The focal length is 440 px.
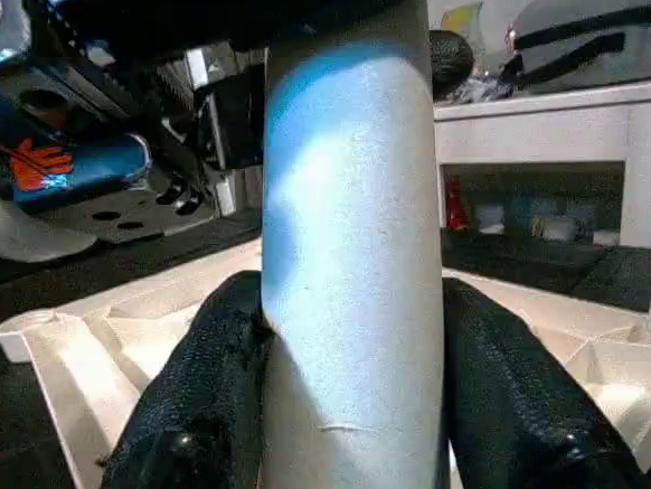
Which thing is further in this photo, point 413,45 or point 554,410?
point 413,45

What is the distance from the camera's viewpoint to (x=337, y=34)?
9.6 centimetres

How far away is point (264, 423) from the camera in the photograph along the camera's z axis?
86 millimetres

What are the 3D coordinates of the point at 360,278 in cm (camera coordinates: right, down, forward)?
(0.7, 0.7, 8.5)

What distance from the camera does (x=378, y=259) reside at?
0.282 ft

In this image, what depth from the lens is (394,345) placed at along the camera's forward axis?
8.3 centimetres

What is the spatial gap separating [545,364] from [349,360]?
3.3cm

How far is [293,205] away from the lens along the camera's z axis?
3.63 inches

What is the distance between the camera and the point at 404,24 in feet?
0.319

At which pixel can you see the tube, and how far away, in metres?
(349,298), 0.084 metres

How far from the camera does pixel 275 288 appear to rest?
0.297 ft

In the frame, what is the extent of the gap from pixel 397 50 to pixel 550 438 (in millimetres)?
78

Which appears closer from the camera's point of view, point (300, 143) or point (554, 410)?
point (554, 410)

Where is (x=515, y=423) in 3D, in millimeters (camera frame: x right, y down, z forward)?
(29, 28, 68)

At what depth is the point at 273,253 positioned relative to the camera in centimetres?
9.4

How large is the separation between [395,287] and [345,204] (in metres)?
0.019

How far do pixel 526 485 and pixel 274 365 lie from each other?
0.154ft
